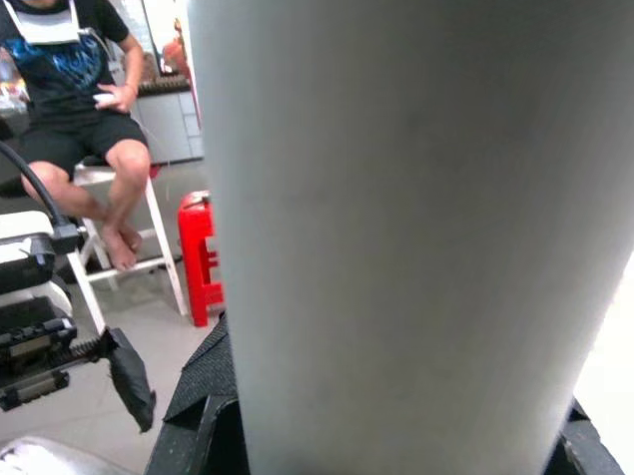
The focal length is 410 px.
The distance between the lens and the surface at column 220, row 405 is 6.4cm.
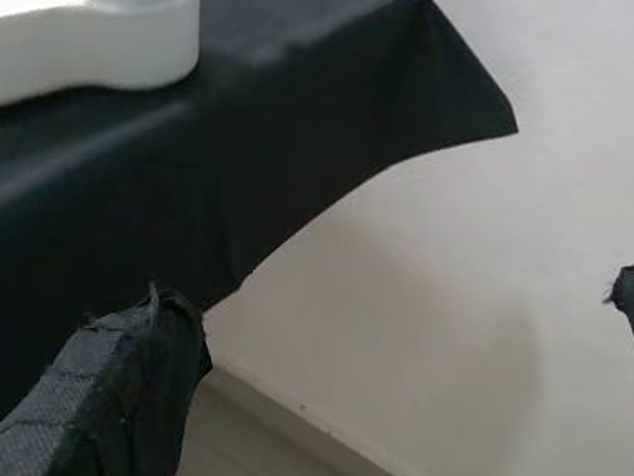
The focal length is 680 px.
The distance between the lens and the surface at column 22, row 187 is 20.7cm.
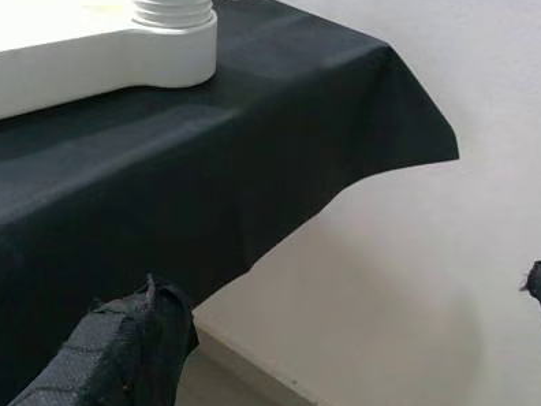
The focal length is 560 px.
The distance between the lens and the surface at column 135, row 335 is 8.2cm.
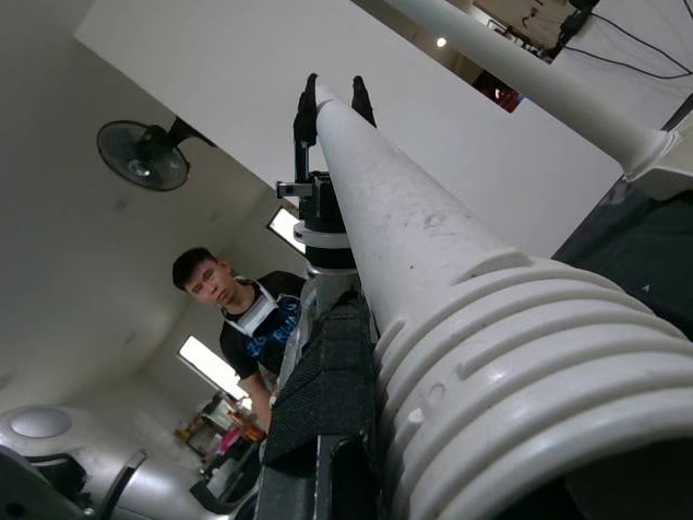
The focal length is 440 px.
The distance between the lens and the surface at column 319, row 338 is 8.0cm.
